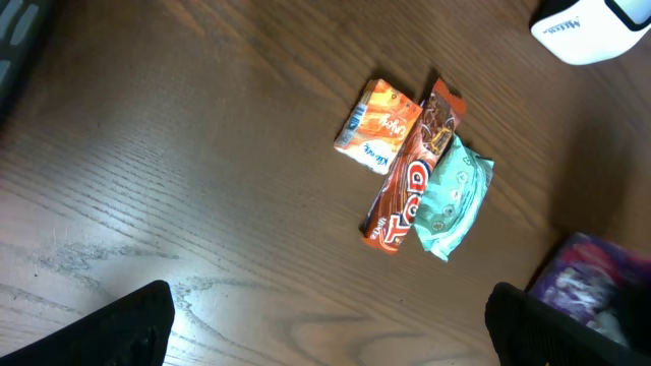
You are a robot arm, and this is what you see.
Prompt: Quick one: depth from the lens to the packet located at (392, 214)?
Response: From the lens, the packet located at (392, 214) is about 0.333 m away.

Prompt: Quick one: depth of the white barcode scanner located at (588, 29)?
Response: From the lens, the white barcode scanner located at (588, 29) is about 0.310 m away.

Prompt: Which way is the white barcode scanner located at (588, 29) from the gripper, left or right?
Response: The lateral correction needed for the white barcode scanner located at (588, 29) is to the right.

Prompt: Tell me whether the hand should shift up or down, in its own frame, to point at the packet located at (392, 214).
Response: To aim directly at the packet located at (392, 214), the end effector must shift, in its own frame, down.

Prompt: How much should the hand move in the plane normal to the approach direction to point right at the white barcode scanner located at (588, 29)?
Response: Aligning the claw with the white barcode scanner located at (588, 29) in gripper coordinates takes 0.248 m right and 0.067 m up.

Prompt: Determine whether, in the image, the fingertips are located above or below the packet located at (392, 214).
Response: The fingertips appear below the packet located at (392, 214) in the image.

